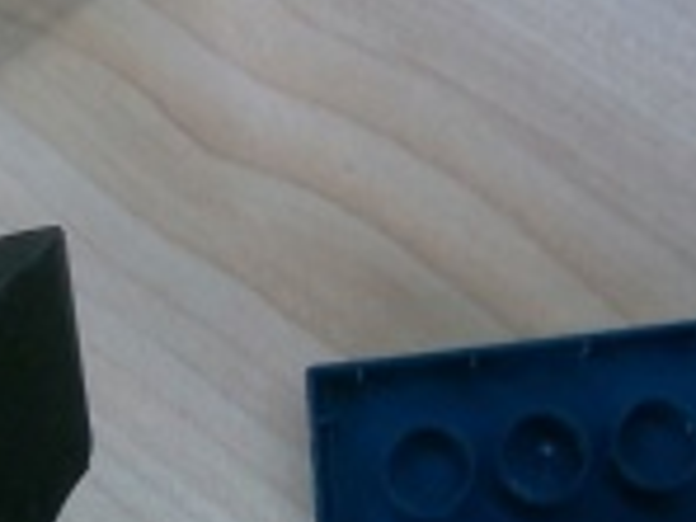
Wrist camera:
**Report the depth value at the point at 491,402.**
14.5 cm

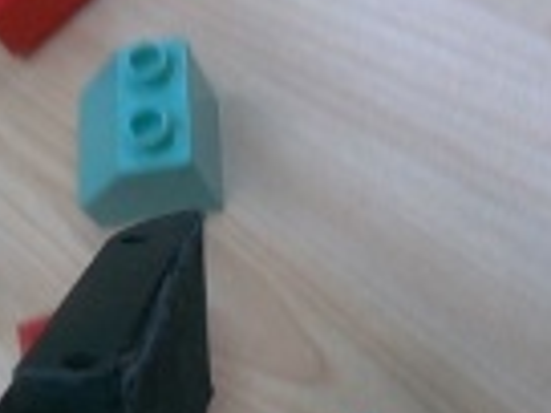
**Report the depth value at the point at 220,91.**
22.8 cm

